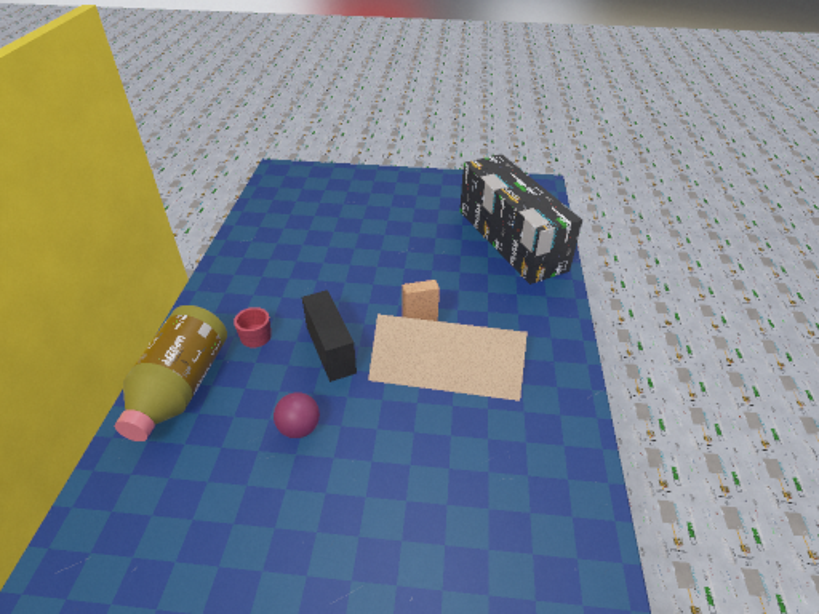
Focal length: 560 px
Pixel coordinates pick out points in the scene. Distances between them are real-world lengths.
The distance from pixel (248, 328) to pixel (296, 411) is 16.7 centimeters.
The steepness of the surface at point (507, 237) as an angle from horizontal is 90°.
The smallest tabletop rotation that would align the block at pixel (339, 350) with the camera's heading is 24°.
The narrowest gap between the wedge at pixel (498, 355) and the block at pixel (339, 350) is 1.4 centimeters.
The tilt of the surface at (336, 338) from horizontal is 2°.
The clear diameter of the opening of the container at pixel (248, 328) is 3.2 centimeters.
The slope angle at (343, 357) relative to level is 90°.
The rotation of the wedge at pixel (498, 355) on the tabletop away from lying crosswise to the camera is 10°.
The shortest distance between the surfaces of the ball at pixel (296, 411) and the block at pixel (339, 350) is 4.2 centimeters.
